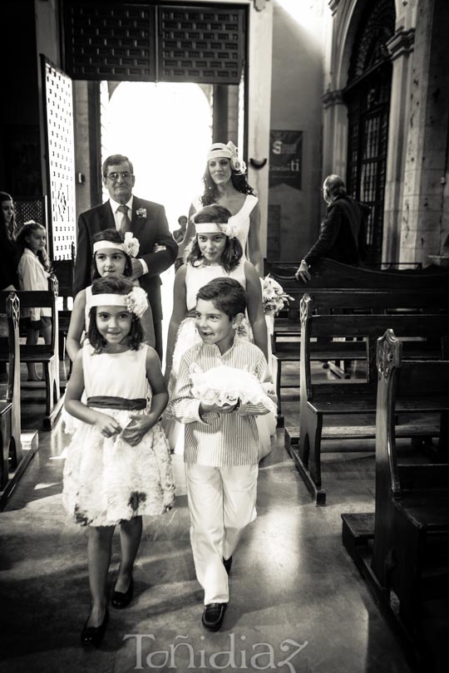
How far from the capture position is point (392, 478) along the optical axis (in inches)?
102

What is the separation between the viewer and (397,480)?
103 inches

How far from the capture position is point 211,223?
10.2 ft

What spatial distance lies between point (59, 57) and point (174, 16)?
1509 mm

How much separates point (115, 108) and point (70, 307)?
11047 mm

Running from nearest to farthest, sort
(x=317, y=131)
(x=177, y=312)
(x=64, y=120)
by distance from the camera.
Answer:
(x=177, y=312) → (x=64, y=120) → (x=317, y=131)

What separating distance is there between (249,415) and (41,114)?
545cm

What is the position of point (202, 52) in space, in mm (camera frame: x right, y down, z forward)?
(-278, -3579, 7574)

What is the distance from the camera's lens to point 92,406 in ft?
8.07

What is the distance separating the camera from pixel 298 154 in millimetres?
14197

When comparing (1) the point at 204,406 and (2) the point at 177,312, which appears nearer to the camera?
(1) the point at 204,406

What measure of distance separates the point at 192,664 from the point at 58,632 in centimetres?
58

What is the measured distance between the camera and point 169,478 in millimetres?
2498

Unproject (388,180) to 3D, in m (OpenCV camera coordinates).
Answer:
(2.73, -2.59, 10.02)

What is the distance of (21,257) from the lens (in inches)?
251

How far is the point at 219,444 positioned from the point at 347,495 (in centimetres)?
164

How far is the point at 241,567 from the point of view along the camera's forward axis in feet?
9.69

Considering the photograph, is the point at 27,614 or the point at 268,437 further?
the point at 268,437

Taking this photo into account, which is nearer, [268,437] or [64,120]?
[268,437]

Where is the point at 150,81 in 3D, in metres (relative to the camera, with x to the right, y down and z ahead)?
(-0.94, -3.27, 7.68)

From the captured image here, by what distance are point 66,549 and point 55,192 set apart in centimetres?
498

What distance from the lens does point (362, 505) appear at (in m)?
3.69

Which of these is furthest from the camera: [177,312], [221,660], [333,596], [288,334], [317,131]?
[317,131]
